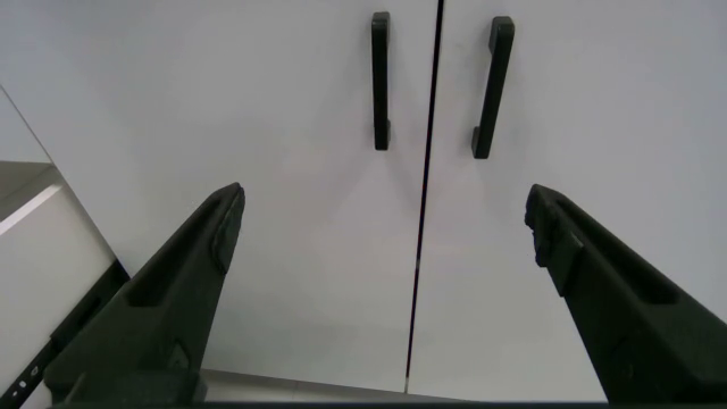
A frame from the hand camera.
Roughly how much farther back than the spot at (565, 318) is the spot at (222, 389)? 23.0 cm
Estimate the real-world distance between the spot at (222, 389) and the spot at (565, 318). 57.1 cm
